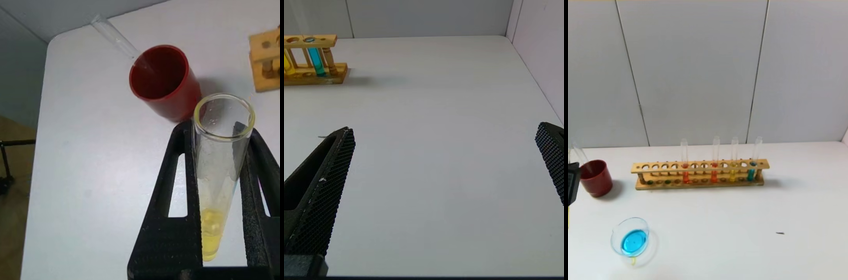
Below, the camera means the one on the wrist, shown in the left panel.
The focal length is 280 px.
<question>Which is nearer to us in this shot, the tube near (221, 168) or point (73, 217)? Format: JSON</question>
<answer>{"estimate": "tube near (221, 168)"}</answer>
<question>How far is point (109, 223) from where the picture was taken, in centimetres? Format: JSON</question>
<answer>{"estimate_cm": 43.4}</answer>
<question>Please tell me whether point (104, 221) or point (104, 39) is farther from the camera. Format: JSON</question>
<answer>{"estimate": "point (104, 39)"}</answer>
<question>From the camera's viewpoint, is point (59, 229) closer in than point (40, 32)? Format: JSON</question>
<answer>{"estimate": true}</answer>
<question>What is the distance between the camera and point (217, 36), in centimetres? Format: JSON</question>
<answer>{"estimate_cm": 45.0}</answer>
